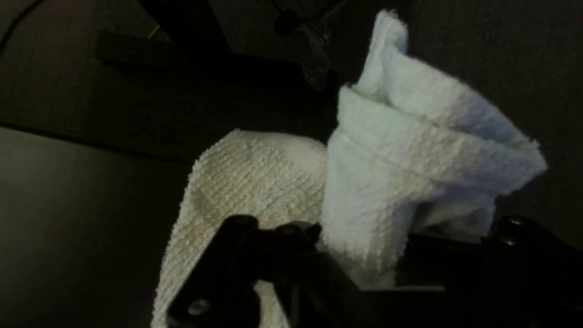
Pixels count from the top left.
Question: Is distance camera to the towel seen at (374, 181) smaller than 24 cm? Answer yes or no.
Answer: yes

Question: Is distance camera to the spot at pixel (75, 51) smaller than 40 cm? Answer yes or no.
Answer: no

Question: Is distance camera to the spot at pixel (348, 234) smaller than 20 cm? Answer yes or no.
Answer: yes

